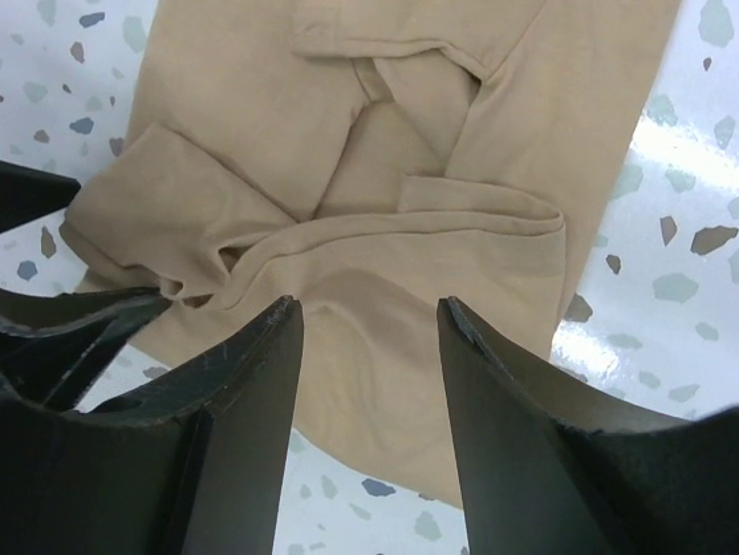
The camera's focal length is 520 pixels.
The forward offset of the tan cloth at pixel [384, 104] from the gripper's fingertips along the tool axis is 13.0 centimetres.
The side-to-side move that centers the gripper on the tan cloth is 0.7 centimetres to the right.
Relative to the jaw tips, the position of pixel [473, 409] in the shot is lower.
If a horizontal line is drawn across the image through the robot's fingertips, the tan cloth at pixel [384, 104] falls above it.
